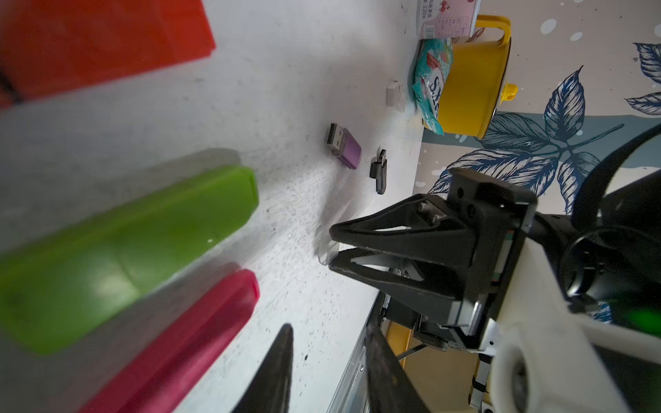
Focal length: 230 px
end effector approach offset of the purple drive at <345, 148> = 3 inches.
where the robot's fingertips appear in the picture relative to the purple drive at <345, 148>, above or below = Below.
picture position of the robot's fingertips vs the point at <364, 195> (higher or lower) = Lower.
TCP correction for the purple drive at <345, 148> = 0 inches right / 2 inches up.
